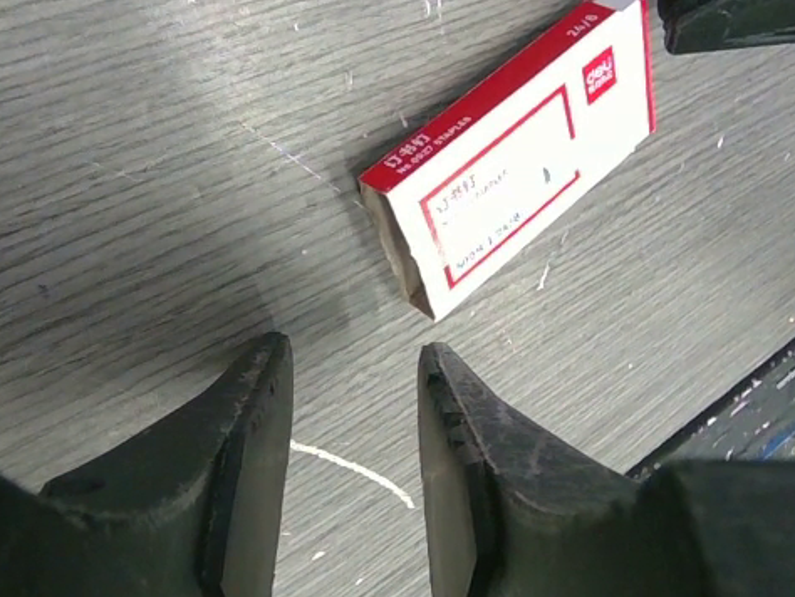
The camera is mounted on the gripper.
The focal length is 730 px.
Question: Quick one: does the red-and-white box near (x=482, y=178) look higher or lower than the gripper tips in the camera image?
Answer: higher

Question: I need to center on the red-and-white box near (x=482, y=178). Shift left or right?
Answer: right

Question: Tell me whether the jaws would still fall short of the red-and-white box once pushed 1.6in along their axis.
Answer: nope

